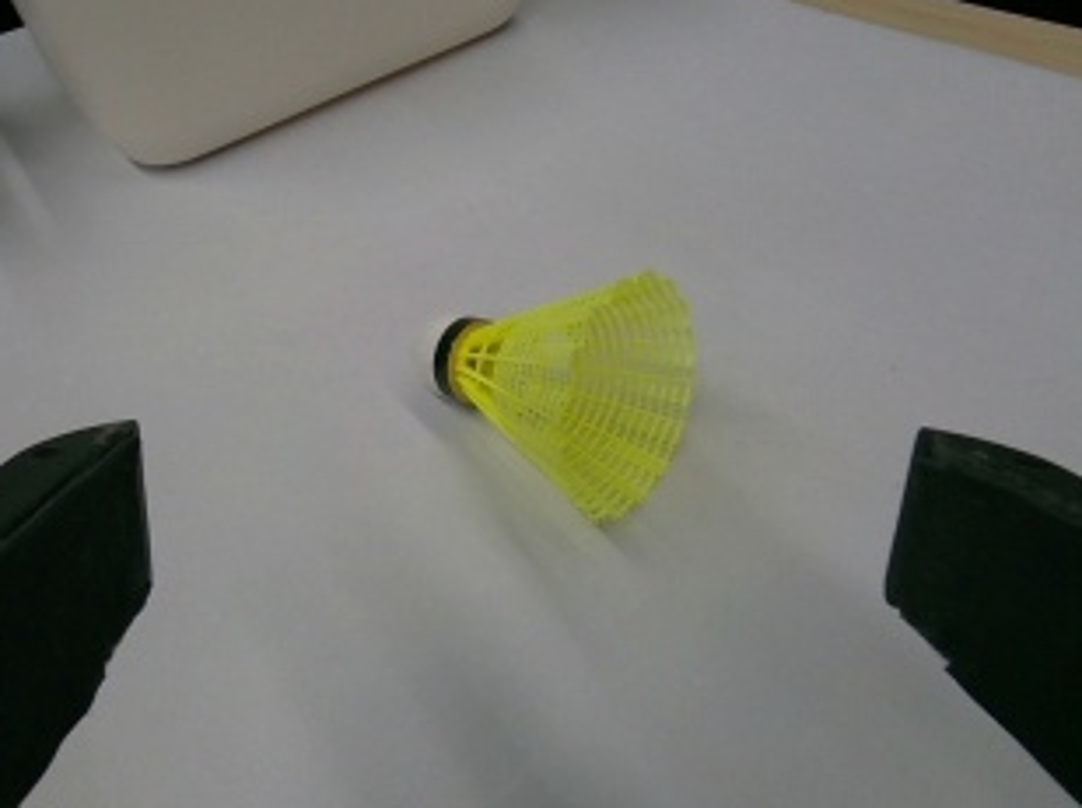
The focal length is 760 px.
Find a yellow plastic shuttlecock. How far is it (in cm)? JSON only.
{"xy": [607, 393], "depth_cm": 22.6}
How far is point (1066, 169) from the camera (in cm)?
27.7
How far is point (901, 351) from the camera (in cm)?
23.0
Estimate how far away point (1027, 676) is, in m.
0.071
